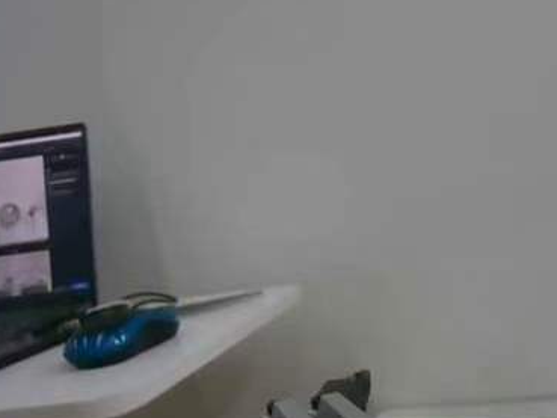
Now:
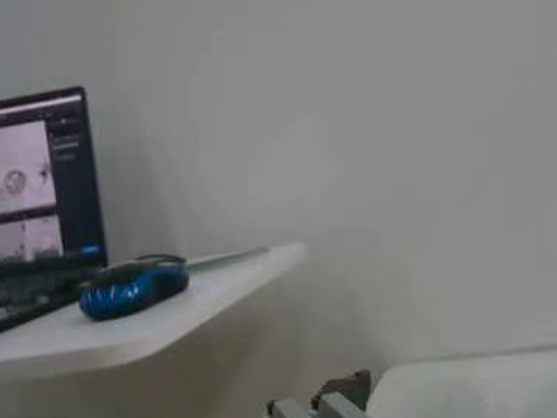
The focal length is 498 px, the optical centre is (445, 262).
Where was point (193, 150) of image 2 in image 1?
[191, 187]
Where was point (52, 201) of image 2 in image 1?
[44, 236]
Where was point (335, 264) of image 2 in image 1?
[329, 306]
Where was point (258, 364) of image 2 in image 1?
[246, 405]
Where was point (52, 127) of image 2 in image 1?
[50, 162]
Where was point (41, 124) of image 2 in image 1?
[39, 159]
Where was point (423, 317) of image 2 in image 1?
[416, 362]
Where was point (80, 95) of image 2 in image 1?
[81, 132]
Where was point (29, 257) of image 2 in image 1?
[16, 291]
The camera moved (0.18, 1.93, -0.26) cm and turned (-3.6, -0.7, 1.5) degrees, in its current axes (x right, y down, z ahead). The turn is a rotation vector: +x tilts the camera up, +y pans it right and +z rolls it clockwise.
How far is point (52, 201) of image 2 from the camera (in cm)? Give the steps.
In image 1: (44, 236)
Lens distortion: too large to triangulate
Estimated depth: about 64.1 cm
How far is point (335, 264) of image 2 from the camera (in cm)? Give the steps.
In image 1: (329, 306)
Lens distortion: small
Without the rotation = (329, 306) rotated by (3.6, 0.7, -1.5) degrees = (337, 277)
Parallax in y = 277 - 264 = 13 px
Pixels from centre = 277 - 262 = 15 px
Depth = (focal length * move down - pixels from centre * move ahead) / parallax = (498 * 1.93 - 15 * (-0.26)) / 13 = (961.14 - (-3.9)) / 13 = 965.04 / 13 = 74.2 cm
